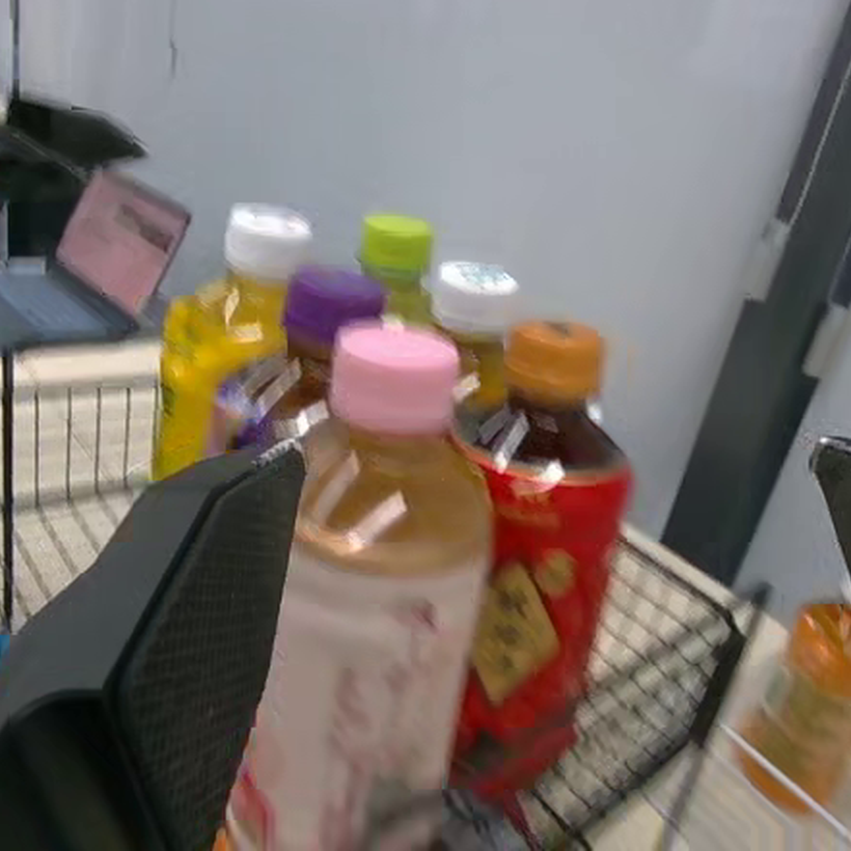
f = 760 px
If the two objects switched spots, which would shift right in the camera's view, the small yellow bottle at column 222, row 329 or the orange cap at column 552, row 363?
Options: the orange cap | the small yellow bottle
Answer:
the small yellow bottle
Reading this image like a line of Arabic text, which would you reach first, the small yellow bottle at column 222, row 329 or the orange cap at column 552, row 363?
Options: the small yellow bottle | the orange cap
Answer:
the orange cap
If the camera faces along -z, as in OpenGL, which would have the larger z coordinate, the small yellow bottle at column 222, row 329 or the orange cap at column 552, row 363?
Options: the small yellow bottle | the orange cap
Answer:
the orange cap
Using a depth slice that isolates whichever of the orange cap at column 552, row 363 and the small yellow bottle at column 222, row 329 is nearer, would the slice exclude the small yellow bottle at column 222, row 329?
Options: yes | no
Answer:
yes
